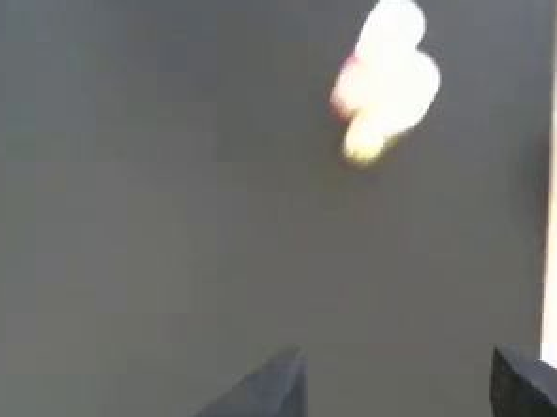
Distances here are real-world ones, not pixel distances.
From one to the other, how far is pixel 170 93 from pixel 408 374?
194 mm

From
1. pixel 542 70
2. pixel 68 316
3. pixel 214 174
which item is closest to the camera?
pixel 68 316

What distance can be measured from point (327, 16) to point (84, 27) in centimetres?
13.2

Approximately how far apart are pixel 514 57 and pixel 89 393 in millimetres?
316

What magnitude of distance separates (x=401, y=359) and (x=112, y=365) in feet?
0.481

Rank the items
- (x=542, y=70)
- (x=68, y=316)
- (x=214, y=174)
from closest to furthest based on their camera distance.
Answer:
1. (x=68, y=316)
2. (x=214, y=174)
3. (x=542, y=70)

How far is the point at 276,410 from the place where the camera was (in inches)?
2.92

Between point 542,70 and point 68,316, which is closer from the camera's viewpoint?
point 68,316

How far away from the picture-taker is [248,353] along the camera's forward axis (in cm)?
30.3

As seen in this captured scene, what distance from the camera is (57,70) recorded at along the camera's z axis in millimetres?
320

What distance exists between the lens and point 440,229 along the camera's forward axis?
13.56 inches

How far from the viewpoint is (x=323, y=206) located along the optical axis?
0.332 meters

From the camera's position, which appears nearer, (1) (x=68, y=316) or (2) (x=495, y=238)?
(1) (x=68, y=316)

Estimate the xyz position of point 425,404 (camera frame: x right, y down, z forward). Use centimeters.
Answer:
(8.0, 10.6, 31.6)

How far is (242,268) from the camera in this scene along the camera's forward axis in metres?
0.314

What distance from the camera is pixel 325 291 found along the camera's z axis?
1.050ft

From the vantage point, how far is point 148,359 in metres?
0.293

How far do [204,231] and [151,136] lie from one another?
0.179 ft

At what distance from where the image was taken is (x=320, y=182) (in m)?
0.335

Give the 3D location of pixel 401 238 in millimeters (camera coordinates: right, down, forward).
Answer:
(69, 17, 337)

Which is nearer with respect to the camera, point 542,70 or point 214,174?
point 214,174

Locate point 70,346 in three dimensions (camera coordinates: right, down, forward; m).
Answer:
(-0.095, 0.064, 0.287)

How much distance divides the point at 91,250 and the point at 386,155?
0.165 metres
